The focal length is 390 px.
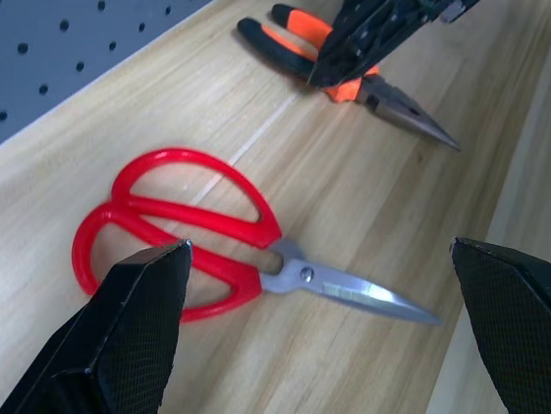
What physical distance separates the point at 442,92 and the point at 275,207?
151 mm

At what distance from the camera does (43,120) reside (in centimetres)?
20.5

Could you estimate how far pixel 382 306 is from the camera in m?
0.174

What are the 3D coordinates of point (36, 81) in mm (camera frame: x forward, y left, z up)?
(197, 120, 63)

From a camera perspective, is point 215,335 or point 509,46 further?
point 509,46

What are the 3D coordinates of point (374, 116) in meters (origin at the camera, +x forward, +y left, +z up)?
(0.240, -0.061, 0.056)

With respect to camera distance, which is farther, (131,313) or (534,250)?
(534,250)

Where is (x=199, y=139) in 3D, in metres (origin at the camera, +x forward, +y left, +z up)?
(0.213, 0.041, 0.037)

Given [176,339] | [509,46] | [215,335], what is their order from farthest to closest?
[509,46] → [215,335] → [176,339]

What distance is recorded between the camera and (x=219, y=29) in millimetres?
264

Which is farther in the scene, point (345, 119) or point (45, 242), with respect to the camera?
point (345, 119)

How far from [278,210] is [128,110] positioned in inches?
4.00

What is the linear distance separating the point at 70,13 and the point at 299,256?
16.6cm

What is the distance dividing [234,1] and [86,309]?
0.895ft

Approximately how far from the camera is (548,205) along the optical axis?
0.728 ft

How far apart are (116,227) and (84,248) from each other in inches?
0.64

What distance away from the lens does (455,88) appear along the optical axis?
0.868ft

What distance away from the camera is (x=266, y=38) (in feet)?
0.808

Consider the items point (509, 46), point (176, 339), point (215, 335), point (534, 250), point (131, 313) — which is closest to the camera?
point (131, 313)

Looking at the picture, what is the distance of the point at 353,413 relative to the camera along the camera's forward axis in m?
0.151

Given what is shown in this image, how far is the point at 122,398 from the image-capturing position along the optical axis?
0.208 feet

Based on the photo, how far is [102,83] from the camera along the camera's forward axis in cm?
22.6
